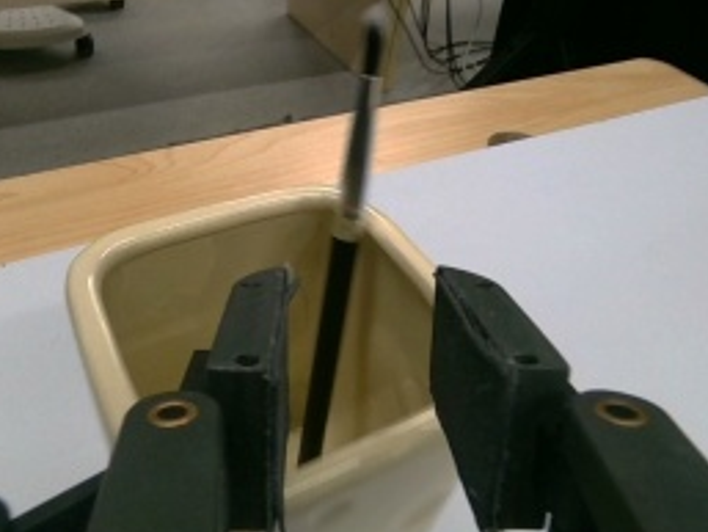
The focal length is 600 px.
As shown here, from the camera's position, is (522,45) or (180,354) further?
(522,45)

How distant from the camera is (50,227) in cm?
31.7

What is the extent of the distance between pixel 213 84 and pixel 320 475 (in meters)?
1.66

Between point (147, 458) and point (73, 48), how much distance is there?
1906 millimetres

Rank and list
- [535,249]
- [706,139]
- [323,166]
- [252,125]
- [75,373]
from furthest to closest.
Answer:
[252,125]
[706,139]
[323,166]
[535,249]
[75,373]

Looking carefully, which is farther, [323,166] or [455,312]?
[323,166]

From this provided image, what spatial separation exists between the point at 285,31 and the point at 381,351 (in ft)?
6.33

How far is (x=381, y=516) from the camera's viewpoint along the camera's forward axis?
131 millimetres

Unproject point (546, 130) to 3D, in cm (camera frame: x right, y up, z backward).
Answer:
(14.5, 10.2, -47.2)

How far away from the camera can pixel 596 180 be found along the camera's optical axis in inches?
15.37

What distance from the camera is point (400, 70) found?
1.82 meters

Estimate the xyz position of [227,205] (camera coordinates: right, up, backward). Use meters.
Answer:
(-0.033, 0.016, -0.154)

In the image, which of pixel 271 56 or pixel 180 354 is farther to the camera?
pixel 271 56

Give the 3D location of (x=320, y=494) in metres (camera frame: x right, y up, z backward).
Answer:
(-0.006, -0.041, -0.105)

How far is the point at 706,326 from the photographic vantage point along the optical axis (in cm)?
30.8

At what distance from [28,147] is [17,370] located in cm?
128.9

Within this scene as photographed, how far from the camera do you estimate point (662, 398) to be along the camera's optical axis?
0.890 feet

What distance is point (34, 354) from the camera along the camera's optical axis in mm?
234

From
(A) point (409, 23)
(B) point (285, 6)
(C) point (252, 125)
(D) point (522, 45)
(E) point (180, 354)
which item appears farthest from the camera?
(B) point (285, 6)

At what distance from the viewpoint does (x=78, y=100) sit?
58.13 inches

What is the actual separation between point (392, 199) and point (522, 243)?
0.07m

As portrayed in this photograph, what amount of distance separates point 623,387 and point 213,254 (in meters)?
0.20

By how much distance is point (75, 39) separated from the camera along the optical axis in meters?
1.60
